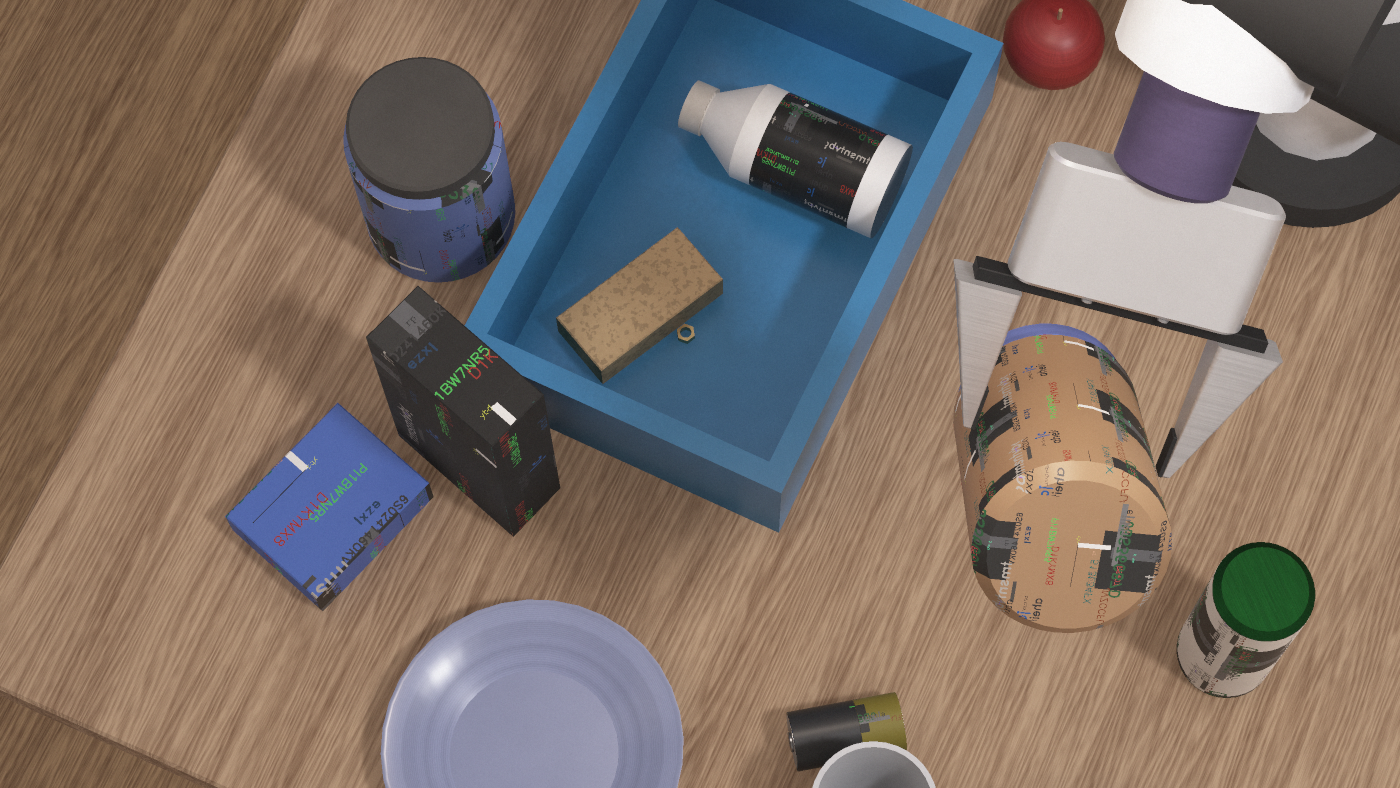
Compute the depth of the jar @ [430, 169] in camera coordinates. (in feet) 5.1 ft
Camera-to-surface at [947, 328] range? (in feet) 5.5 ft
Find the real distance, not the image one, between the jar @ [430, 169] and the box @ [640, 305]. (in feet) 0.5 ft
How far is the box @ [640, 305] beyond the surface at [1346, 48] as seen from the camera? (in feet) 1.8 ft
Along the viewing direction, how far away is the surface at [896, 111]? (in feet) 5.6 ft
